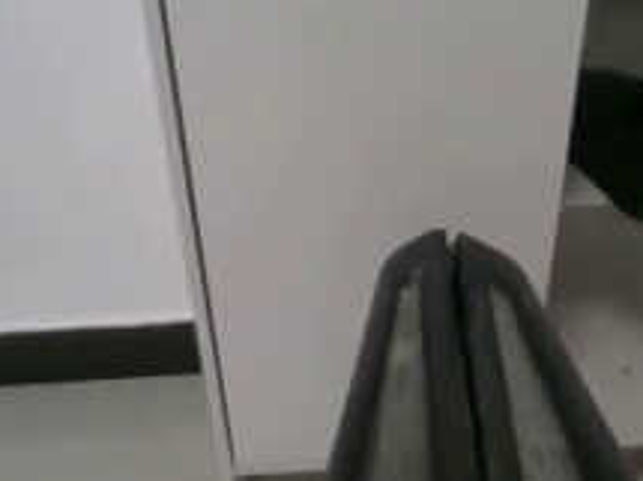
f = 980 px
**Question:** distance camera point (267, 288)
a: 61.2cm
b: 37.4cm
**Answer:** a

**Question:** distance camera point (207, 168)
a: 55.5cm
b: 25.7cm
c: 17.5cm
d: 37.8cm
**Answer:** a

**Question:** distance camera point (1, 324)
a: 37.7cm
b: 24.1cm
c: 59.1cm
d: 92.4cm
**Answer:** d

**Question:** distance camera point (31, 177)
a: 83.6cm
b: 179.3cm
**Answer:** a

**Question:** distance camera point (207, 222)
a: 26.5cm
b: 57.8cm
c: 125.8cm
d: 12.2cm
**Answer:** b

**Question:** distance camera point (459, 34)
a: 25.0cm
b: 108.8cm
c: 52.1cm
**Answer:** c

